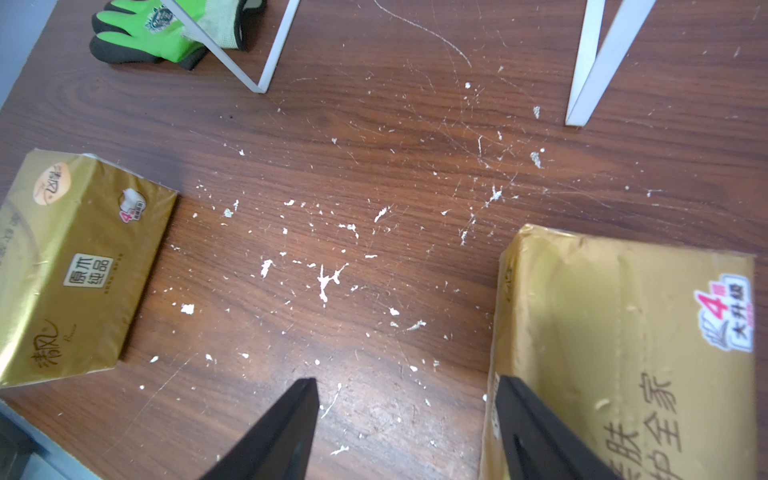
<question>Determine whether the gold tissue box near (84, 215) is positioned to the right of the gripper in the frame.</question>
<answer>no</answer>
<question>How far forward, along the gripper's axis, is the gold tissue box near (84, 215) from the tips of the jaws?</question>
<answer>5.1 in</answer>
